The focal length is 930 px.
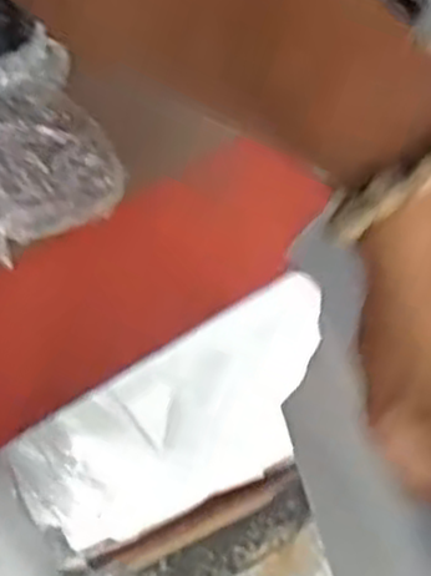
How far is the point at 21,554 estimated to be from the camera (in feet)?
4.42

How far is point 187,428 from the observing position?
0.99m

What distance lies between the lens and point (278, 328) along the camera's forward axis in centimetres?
95.4

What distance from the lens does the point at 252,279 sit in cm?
66.6

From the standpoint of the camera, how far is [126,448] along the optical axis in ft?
3.23

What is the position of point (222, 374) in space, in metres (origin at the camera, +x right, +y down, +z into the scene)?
(0.007, 0.089, 0.955)

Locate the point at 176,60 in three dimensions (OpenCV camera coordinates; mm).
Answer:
(-14, -77, 337)

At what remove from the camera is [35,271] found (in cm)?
70.5

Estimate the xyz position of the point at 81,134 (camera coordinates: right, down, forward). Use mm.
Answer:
(-106, -119, 749)

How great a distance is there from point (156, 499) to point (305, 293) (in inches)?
12.42

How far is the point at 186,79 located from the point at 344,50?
6.5cm

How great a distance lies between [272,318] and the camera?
93.7 centimetres

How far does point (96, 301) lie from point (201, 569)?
800mm

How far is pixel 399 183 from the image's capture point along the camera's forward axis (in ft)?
0.84

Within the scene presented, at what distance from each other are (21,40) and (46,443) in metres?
0.41

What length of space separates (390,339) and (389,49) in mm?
82

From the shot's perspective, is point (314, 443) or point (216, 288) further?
point (216, 288)

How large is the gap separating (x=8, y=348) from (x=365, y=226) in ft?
1.50

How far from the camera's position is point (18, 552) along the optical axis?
1.35 metres
